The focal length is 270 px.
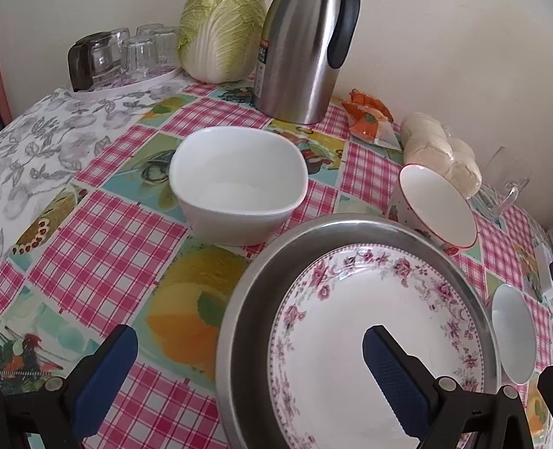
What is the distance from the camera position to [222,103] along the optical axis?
0.387 m

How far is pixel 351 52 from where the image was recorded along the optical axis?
44.0cm

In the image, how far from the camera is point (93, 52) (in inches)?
13.38

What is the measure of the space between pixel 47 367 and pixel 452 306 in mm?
330

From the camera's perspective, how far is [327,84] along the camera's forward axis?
354 millimetres

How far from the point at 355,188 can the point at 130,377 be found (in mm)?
299

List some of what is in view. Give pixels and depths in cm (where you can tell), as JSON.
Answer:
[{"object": "steel pan", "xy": [245, 343], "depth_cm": 12.7}, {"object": "thermos", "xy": [304, 40], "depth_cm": 29.0}, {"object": "square white bowl", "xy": [237, 187], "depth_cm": 27.1}, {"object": "floral plate", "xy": [358, 361]}]

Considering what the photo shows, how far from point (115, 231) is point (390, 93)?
54.8 cm

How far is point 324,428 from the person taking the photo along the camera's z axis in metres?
0.121

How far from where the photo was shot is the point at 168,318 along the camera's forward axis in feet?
0.586

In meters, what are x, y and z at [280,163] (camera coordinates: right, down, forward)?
(0.004, -0.056, 0.241)

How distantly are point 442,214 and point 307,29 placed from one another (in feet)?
0.928

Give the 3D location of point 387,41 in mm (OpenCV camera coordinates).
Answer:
(225, -359, 396)

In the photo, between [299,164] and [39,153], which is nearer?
[299,164]

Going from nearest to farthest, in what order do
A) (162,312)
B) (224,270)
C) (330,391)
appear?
1. (330,391)
2. (162,312)
3. (224,270)

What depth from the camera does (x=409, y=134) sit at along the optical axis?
36.7 cm

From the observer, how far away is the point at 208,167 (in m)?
0.250

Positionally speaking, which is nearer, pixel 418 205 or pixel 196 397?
pixel 196 397
